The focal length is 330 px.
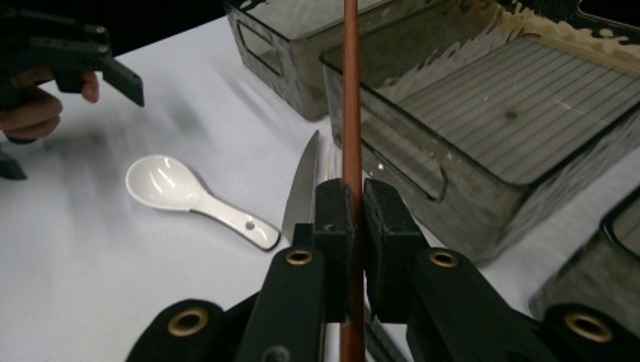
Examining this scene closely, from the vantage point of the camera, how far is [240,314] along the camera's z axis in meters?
0.063

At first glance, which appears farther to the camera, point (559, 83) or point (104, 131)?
point (104, 131)

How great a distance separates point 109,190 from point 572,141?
0.367 meters

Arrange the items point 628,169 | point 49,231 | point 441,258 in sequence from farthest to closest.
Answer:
point 49,231, point 628,169, point 441,258

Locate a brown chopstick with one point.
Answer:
(350, 91)

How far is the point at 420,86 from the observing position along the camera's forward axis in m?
0.301

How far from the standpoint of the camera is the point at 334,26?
244 mm

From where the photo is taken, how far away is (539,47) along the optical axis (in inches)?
12.71

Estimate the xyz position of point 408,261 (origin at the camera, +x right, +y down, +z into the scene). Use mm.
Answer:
(20, 18, 72)

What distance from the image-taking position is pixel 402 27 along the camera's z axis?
246mm

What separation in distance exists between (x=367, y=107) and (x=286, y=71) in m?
0.110

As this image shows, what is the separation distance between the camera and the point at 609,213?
11.6 cm

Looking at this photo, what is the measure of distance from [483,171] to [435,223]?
0.064 meters

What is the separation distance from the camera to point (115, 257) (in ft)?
0.753

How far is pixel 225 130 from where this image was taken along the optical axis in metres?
0.306

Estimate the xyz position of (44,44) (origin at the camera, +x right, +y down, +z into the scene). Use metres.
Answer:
(-0.197, -0.098, 0.234)

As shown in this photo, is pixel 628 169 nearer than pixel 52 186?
Yes

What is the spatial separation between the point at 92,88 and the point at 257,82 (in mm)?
151
